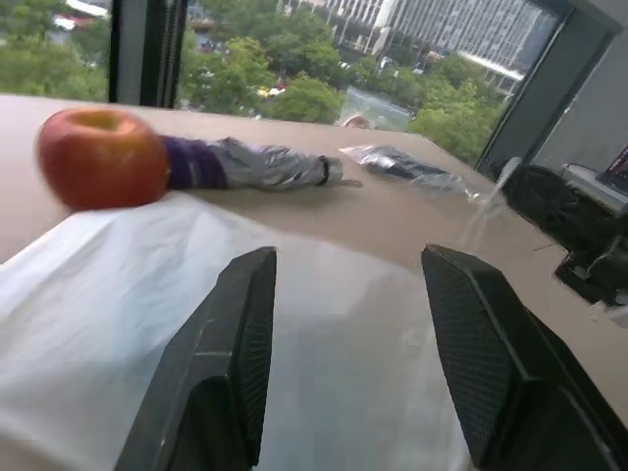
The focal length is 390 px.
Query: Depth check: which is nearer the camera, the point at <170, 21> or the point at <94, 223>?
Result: point at <94, 223>
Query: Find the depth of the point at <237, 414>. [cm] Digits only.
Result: 6.2
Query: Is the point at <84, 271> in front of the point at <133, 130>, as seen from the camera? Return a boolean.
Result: true
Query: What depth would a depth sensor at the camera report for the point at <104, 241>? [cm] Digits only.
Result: 18.9
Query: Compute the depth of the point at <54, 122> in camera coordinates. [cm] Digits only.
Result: 24.3
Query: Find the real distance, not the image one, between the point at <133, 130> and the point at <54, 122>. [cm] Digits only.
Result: 4.7
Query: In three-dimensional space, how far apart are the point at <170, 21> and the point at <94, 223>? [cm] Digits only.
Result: 58.6
